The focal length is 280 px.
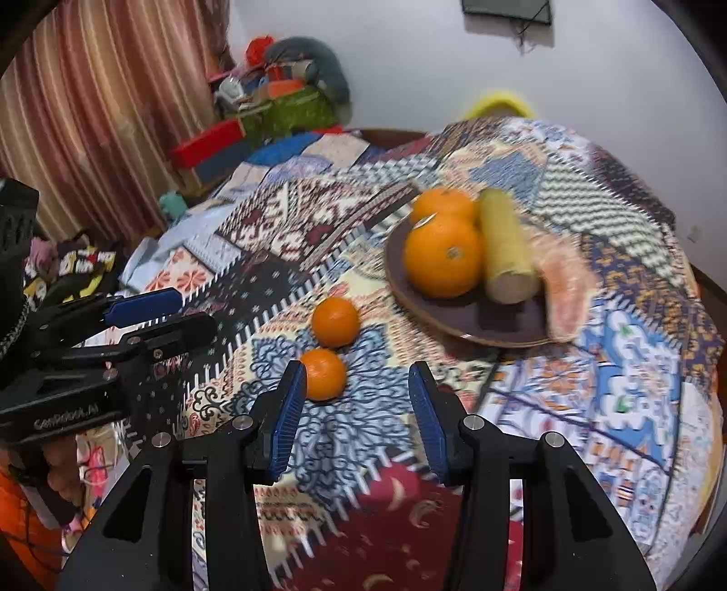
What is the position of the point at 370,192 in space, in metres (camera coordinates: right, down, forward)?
(0.018, -0.128, 0.314)

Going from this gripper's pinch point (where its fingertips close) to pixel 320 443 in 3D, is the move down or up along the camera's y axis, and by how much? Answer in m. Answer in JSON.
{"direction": "down", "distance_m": 0.051}

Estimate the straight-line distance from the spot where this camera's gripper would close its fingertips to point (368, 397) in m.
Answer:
0.053

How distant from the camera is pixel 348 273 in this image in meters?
0.248

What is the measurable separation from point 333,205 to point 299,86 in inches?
56.74

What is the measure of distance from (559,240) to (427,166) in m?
0.278

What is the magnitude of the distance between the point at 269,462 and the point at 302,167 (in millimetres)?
929

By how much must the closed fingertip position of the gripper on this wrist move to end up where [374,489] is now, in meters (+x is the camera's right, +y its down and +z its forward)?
(0.009, 0.068, 0.002)

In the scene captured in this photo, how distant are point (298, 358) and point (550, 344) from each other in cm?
19.3

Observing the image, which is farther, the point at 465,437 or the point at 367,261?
the point at 367,261

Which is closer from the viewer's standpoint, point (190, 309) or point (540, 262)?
point (540, 262)

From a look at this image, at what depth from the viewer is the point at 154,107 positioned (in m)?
1.039

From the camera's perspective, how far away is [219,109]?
1.351 metres

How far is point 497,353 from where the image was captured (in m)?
0.184

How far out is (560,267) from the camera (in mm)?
174

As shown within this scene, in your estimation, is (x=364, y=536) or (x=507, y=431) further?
(x=507, y=431)

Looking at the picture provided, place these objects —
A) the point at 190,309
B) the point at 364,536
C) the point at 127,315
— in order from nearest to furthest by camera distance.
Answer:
the point at 364,536, the point at 127,315, the point at 190,309

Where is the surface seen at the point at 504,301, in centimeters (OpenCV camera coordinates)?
(9.7, -0.1, 16.6)

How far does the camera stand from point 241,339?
0.690 ft

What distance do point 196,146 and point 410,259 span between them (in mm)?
1018

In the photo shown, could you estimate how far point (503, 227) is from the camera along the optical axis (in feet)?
0.557

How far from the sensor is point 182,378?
0.636 feet

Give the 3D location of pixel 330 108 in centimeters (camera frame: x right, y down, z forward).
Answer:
(-15.2, -116.6, 140.7)

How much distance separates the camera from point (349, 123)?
151.3 centimetres

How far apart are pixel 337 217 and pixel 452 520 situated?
0.289m

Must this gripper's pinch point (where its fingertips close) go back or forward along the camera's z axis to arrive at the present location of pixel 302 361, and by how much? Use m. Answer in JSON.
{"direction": "forward", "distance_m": 0.050}

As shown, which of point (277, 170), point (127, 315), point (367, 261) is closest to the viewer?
point (127, 315)
